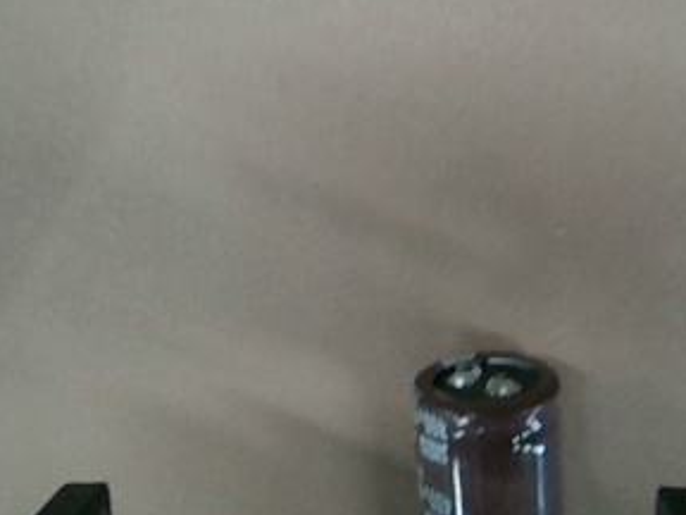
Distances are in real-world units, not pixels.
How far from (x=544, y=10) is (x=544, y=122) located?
0.022 m

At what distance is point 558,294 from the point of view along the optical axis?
191 mm

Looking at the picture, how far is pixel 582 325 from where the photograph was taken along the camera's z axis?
0.632ft

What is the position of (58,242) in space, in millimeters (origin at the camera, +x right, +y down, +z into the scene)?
(-60, -4, 205)

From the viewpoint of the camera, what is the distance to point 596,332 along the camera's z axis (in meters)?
0.193

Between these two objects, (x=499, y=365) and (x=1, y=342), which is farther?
(x=1, y=342)

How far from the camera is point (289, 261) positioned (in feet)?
0.650

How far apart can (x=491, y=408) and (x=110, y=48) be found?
0.105 metres

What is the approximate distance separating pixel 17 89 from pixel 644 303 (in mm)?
138

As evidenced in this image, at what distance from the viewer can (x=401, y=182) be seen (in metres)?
0.190

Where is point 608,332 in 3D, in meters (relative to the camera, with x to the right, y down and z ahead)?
(0.056, 0.016, 0.192)

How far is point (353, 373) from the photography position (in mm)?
204

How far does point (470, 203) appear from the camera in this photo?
0.619ft

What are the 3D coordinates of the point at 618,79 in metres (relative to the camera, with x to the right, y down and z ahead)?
(0.055, -0.035, 0.177)

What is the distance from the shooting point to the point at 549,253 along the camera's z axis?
18.9 cm

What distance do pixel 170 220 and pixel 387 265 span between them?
0.047m

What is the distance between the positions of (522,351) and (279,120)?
71mm

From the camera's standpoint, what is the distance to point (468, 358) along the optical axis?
196 mm

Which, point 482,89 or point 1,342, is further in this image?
point 1,342

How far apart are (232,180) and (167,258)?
0.074 feet
